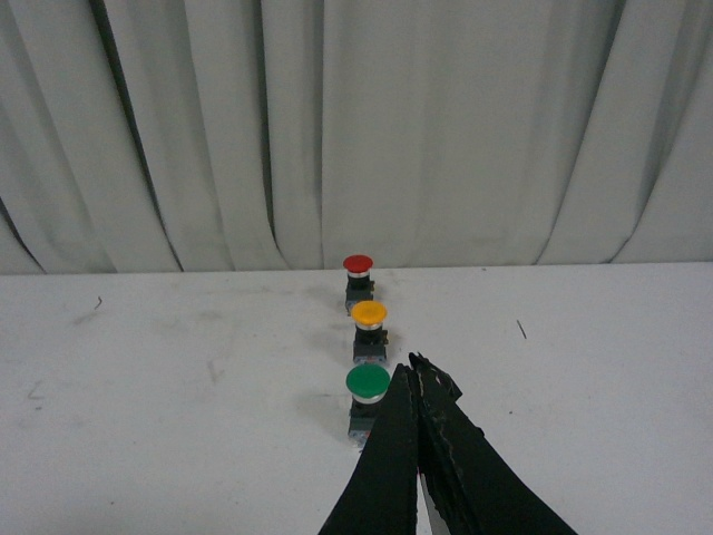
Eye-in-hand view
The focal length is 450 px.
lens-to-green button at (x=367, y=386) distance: 38 centimetres
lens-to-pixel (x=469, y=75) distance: 53 centimetres
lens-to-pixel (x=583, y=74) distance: 54 centimetres
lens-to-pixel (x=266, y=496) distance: 37 centimetres
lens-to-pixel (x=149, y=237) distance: 67 centimetres
